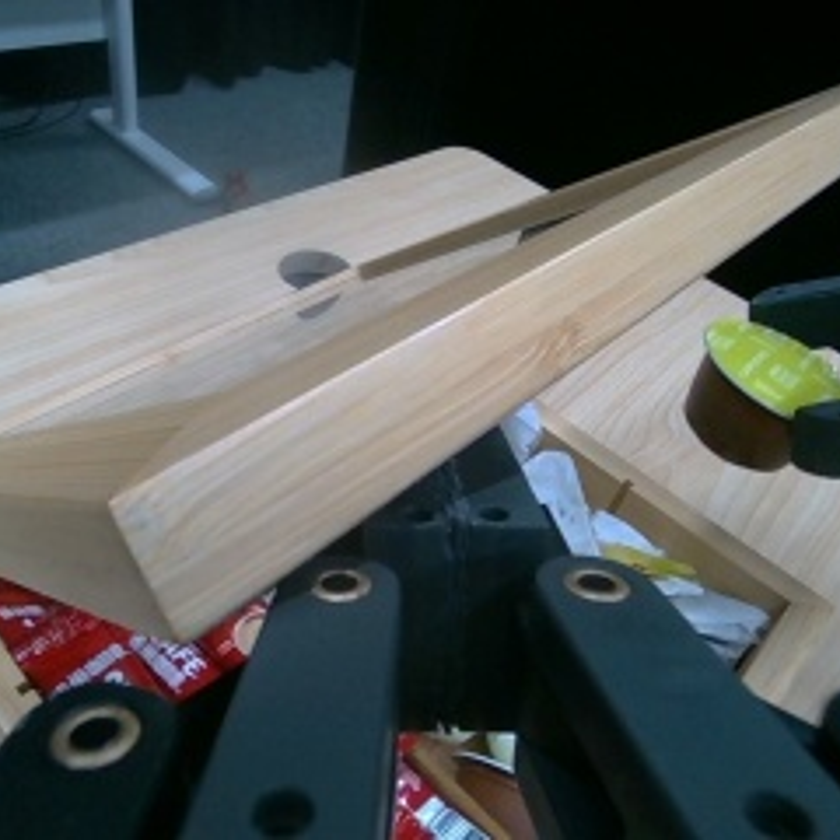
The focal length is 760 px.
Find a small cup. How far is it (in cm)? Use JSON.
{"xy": [764, 376], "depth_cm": 23.0}
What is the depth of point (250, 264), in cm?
49.1
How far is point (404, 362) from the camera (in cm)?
8.0
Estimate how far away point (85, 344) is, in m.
0.41
